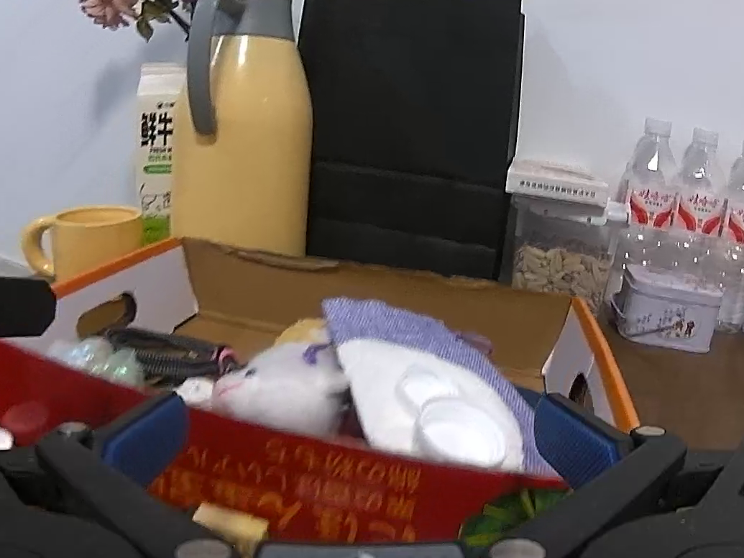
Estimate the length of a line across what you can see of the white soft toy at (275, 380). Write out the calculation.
True size ≈ 5.5 cm
Edges: (230, 372), (342, 394)
Size in the image = sqrt((342 - 230)^2 + (394 - 372)^2) = 114 px
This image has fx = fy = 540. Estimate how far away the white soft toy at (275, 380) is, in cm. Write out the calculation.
Distance from the camera = focal length * true size / size in the image = 540 * 5.5 / 114 = 26.1 cm
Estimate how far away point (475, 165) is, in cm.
51.8
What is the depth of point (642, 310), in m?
0.473
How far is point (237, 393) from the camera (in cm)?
23.7
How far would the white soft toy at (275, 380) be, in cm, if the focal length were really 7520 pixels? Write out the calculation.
Distance from the camera = focal length * true size / size in the image = 7520 * 5.5 / 114 = 362.8 cm
